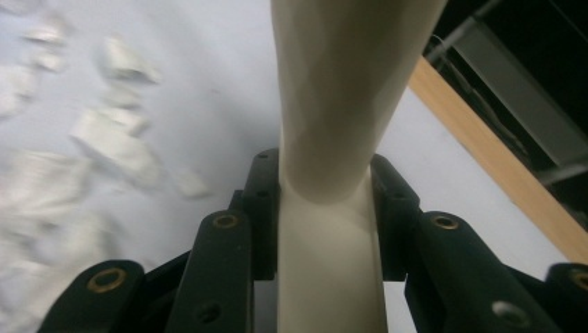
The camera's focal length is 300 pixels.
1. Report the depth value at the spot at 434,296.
about 6.2 centimetres
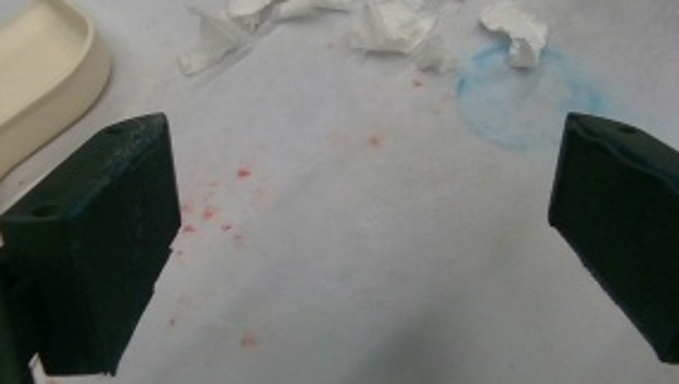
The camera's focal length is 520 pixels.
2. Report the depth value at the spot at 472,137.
about 16.7 centimetres
